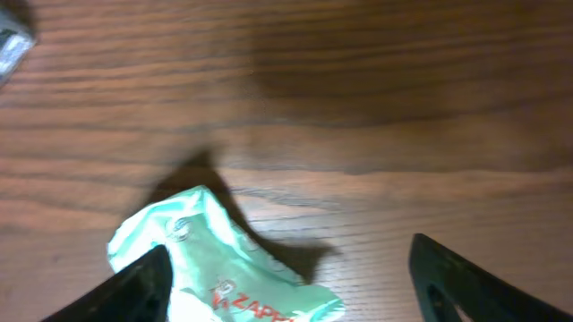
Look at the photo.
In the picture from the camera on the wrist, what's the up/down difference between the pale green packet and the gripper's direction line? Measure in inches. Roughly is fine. Down 2 inches.
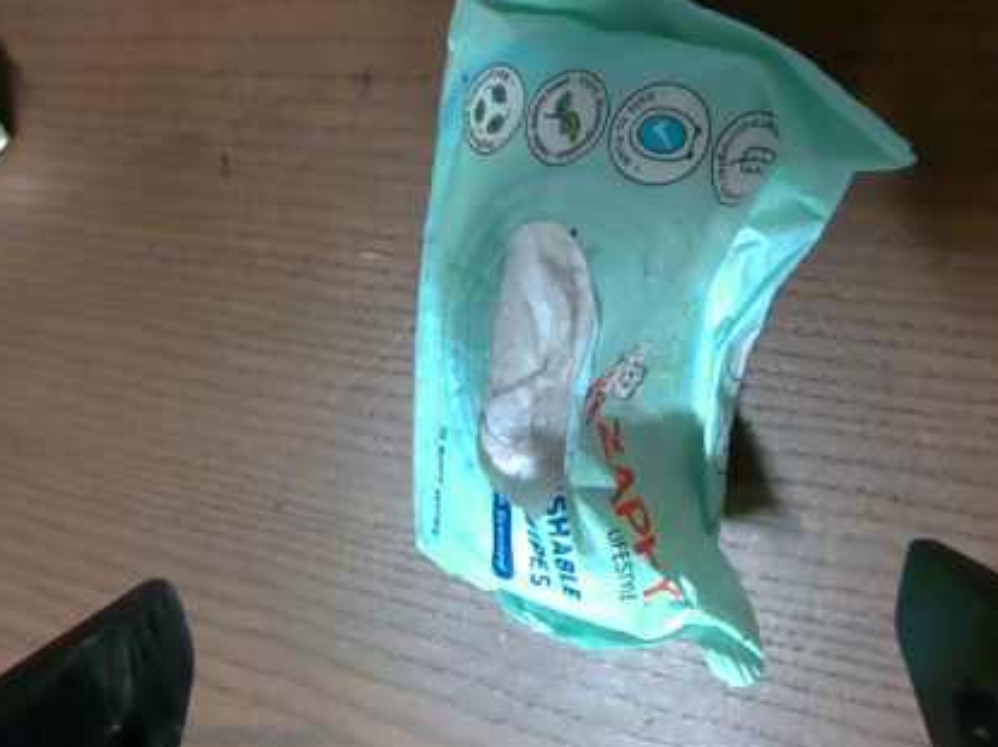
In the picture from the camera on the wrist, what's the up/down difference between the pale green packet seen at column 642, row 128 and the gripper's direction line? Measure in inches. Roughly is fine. Up 2 inches.
